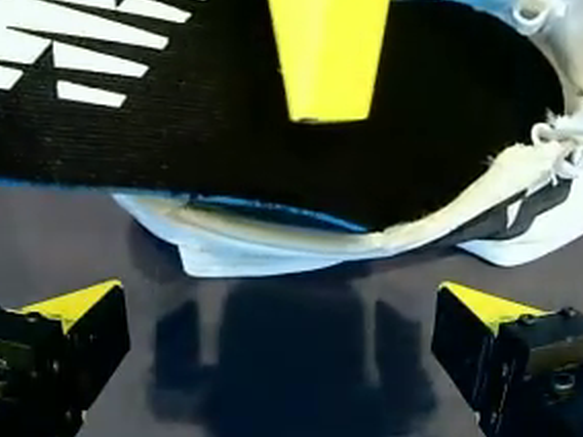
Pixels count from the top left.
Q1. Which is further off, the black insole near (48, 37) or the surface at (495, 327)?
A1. The surface at (495, 327).

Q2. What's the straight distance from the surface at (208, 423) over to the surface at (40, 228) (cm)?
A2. About 13.7 cm.

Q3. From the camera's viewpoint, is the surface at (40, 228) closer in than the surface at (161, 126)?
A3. No.

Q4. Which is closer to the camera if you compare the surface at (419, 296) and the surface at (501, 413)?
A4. The surface at (501, 413).

